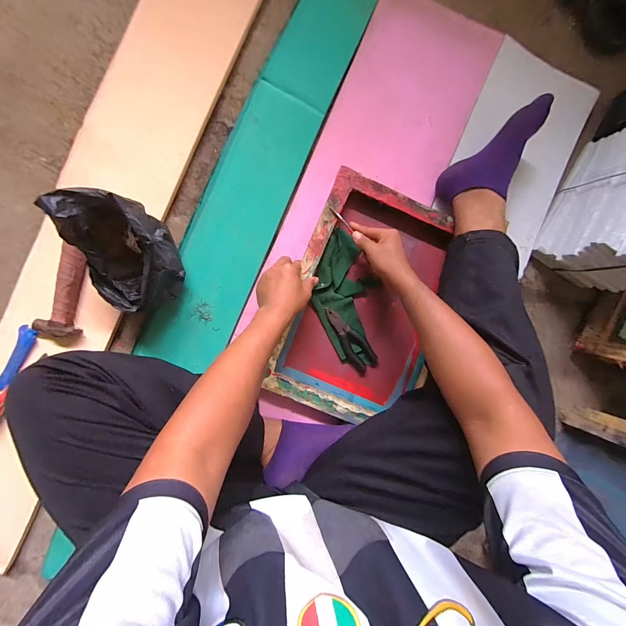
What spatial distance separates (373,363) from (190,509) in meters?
0.422

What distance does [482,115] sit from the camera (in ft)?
1.995

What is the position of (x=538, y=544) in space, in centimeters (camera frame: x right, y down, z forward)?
(19.2, 19.7, 24.8)

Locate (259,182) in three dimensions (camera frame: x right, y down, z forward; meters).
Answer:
(-0.109, -0.265, 0.594)

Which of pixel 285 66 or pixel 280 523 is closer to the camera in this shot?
pixel 280 523

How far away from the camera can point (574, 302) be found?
0.645 m

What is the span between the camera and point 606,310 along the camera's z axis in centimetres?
60.6

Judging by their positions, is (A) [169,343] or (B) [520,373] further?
(A) [169,343]

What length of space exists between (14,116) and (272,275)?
1.944 feet

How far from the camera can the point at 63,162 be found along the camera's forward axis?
0.567 metres

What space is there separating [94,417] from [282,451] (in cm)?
31.3

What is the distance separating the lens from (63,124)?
0.569 m

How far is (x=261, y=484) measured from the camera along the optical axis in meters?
0.519

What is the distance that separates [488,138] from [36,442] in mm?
938

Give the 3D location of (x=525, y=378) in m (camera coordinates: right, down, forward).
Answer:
(0.320, 0.099, 0.439)

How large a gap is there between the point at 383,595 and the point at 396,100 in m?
0.787

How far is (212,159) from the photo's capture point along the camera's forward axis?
0.595 m

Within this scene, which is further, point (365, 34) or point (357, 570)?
point (365, 34)

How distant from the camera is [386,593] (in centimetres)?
26.5

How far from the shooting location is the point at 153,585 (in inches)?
8.27

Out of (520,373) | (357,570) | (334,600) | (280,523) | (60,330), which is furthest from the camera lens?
(60,330)

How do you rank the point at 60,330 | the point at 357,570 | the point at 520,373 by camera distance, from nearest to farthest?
the point at 357,570 < the point at 520,373 < the point at 60,330

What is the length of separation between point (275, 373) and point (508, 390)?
1.255 feet
